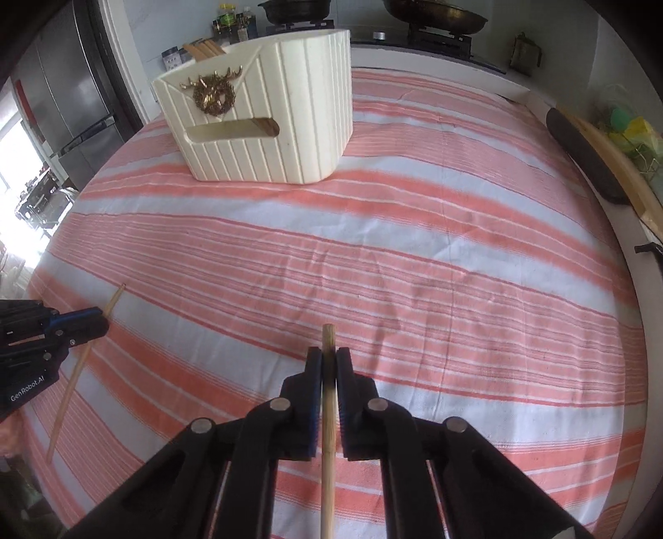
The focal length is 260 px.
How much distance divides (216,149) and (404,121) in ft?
0.720

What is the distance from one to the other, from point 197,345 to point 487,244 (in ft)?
0.709

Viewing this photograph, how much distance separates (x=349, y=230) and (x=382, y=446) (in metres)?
0.143

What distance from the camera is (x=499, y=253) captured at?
0.159 meters

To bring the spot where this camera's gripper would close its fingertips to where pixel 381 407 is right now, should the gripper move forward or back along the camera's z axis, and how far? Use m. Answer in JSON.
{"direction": "back", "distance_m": 0.052}

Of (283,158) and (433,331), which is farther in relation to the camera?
(283,158)

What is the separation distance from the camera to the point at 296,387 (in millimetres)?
90

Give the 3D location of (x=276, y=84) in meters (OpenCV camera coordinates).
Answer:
(-0.033, -0.132, 0.125)

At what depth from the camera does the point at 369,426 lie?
0.237ft

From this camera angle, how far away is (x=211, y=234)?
18.6 cm

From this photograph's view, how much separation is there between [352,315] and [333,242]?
54 millimetres

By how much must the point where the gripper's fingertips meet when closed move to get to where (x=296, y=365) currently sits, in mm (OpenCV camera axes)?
(-18, 7, 7)

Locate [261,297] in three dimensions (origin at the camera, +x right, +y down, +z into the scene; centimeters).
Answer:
(-4.2, 0.7, 15.7)

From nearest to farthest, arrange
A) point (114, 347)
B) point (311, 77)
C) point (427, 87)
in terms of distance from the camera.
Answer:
1. point (311, 77)
2. point (114, 347)
3. point (427, 87)

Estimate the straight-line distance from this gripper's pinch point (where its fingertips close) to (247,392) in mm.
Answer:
51

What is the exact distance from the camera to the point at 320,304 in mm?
152

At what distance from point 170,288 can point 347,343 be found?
0.134 meters

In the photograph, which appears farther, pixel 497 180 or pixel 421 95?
pixel 421 95

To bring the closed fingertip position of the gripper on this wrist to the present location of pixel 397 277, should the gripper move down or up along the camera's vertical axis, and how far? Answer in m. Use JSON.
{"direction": "up", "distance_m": 0.043}

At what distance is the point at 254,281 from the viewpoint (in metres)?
0.164

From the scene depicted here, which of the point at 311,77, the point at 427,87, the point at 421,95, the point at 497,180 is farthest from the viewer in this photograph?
the point at 427,87

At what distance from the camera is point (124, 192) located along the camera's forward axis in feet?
0.804

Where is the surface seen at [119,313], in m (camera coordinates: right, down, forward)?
(-0.174, 0.022, 0.159)

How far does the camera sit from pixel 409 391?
124 millimetres

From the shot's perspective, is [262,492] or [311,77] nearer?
[262,492]

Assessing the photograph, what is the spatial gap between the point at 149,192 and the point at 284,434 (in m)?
0.299

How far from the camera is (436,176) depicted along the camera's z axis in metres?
0.198
